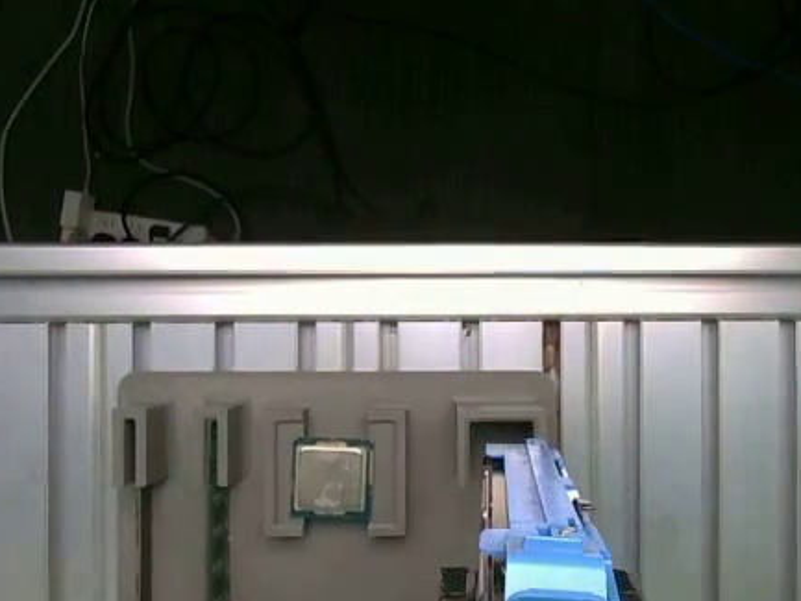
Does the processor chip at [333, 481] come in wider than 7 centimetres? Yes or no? no
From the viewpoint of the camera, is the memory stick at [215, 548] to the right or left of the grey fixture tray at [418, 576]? left
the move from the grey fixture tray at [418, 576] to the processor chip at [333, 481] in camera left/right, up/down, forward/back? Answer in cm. left 3.8, up 4.8, back 1.3
